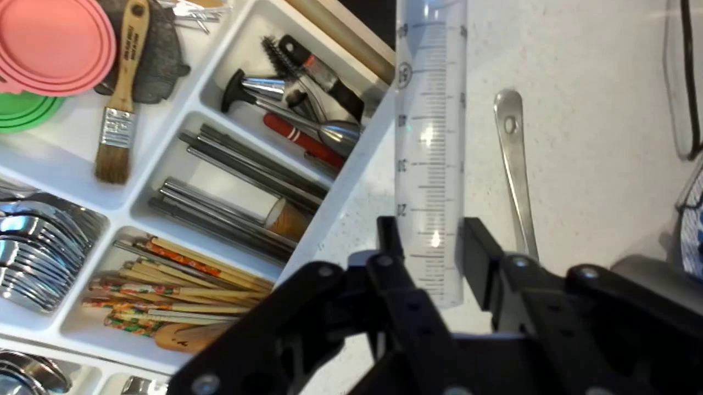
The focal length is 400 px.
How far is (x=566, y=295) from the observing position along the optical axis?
103 mm

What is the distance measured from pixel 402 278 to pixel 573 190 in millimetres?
389

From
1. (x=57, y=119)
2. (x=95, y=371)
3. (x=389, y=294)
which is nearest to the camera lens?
(x=389, y=294)

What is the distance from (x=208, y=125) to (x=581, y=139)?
380 millimetres

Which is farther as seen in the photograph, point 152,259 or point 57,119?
point 152,259

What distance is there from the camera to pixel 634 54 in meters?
0.425

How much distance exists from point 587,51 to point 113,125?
17.65 inches

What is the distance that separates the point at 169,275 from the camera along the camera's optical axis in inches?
16.10

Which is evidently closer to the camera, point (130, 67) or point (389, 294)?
point (389, 294)

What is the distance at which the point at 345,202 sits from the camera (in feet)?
1.031

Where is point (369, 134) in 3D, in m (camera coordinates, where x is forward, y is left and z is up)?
(0.336, -0.012, 0.054)

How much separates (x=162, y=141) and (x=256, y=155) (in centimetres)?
9.7

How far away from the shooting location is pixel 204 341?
0.421m

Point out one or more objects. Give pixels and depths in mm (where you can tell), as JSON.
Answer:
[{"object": "white divided tray", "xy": [195, 99], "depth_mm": 353}, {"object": "clear graduated cylinder", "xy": [431, 137]}, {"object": "metal utensil", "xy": [516, 170], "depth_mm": 382}]

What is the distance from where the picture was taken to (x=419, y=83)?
6.34 inches

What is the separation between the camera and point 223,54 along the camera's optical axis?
0.355 metres

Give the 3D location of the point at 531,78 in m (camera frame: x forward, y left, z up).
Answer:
(0.369, -0.162, 0.110)

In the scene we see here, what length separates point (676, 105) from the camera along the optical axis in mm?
479
